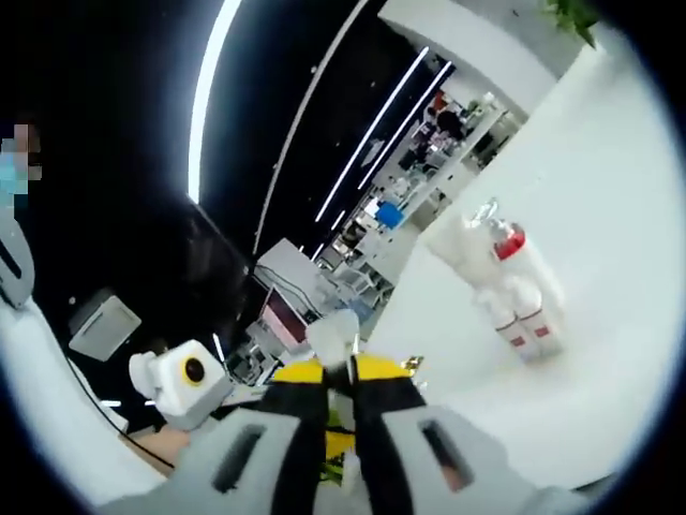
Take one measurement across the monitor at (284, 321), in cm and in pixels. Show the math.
Physical size: about 21.5 cm
Edges: (266, 300), (302, 343)
Size in pixels = sqrt((302 - 266)^2 + (343 - 300)^2) = 56 px
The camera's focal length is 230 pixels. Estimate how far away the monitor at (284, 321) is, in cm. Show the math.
Depth = focal length * physical size / size in pixels = 230 * 21.5 / 56 = 88.3 cm
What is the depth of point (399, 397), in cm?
6.9
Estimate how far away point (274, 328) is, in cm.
91.7
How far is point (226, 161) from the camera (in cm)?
224.3
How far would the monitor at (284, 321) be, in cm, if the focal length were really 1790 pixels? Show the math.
Depth = focal length * physical size / size in pixels = 1790 * 21.5 / 56 = 687.2 cm
